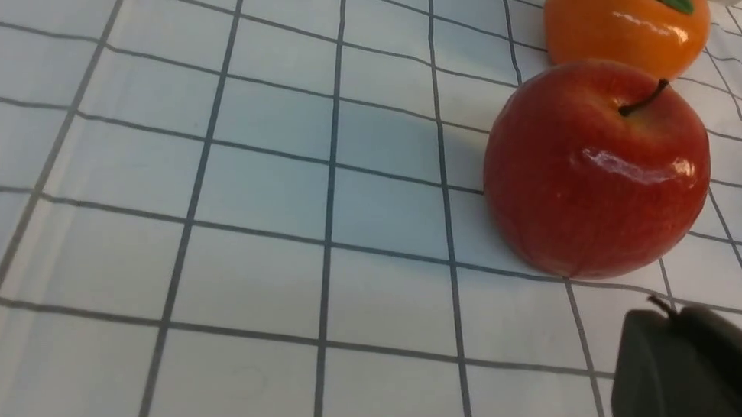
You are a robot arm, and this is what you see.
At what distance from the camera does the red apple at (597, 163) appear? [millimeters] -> roughly 218 millimeters
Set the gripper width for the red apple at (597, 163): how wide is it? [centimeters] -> roughly 7.5 centimeters
